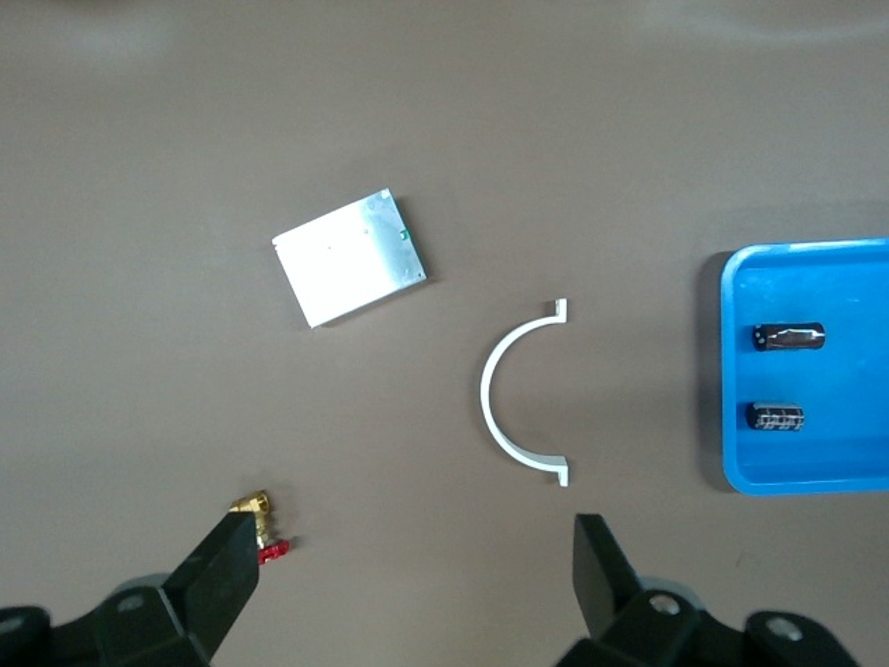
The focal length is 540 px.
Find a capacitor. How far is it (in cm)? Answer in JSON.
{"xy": [786, 336], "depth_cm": 55.3}
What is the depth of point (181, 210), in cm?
58.1
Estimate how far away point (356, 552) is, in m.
0.607
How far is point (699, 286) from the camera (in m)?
0.580
